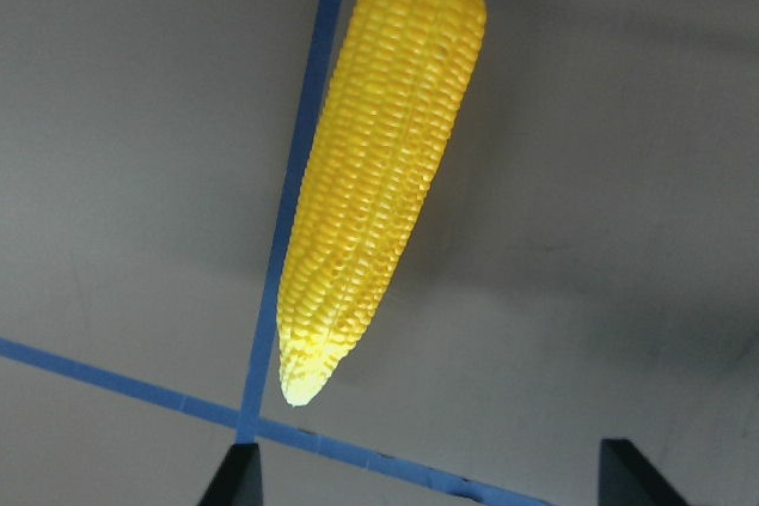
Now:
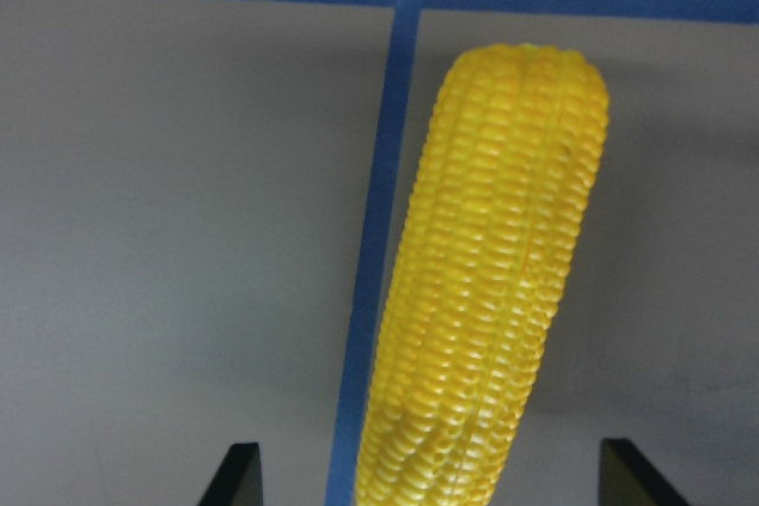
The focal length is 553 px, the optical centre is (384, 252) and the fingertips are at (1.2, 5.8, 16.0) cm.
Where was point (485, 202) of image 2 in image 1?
[381, 86]
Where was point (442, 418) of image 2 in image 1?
[339, 245]
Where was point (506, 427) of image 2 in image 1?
[386, 257]
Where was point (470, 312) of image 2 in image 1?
[363, 168]
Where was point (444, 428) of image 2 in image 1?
[339, 252]
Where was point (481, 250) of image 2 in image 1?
[375, 122]
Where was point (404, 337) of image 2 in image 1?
[317, 186]
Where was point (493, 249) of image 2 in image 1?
[383, 122]
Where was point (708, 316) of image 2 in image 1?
[551, 194]
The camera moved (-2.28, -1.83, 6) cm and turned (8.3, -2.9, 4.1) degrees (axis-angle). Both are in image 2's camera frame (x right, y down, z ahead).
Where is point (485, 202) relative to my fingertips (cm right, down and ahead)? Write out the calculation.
In image 1: (381, 86)
Lens distortion: small
With the camera's turn undone = (381, 86) rotated by (-8.3, 2.9, -4.1) degrees = (400, 170)
Parallax in x = 400 − 485 = -85 px
Pixels from centre = 400 − 384 = 16 px
Depth = (focal length × move right − pixels from centre × move ahead) ÷ parallax = (553 × (-2.28) − 16 × 6) ÷ (-85) = (-1260.84 − 96) ÷ (-85) = -1356.84 ÷ (-85) = 16.0 cm
Right of the camera = (x − centre x) × depth ÷ focal length = (485 − 384) × 16.0 ÷ 553 = 2.9 cm
Down from the camera = (y − centre y) × depth ÷ focal length = (202 − 252) × 16.0 ÷ 553 = -1.4 cm
From the fingertips = (right, down, depth) − fingertips = (2.9, -1.4, 16.0) − (1.2, 5.8, 16.0) = (1.7, -7.2, 0.0) cm
Between the fingers? no
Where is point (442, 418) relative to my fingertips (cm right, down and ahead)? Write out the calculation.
In image 1: (339, 245)
Lens distortion: small
With the camera's turn undone = (339, 245) rotated by (-8.3, 2.9, -4.1) degrees = (369, 328)
Parallax in y = 328 − 418 = -90 px
Pixels from centre = 328 − 252 = 76 px
Depth = (focal length × move down − pixels from centre × move ahead) ÷ parallax = (553 × (-1.83) − 76 × 6) ÷ (-90) = (-1011.99 − 456) ÷ (-90) = -1467.99 ÷ (-90) = 16.3 cm
Right of the camera = (x − centre x) × depth ÷ focal length = (442 − 384) × 16.3 ÷ 553 = 1.7 cm
Down from the camera = (y − centre y) × depth ÷ focal length = (418 − 252) × 16.3 ÷ 553 = 4.9 cm
From the fingertips = (right, down, depth) − fingertips = (1.7, 4.9, 16.3) − (1.2, 5.8, 16.0) = (0.5, -0.9, 0.3) cm
Between the fingers? yes
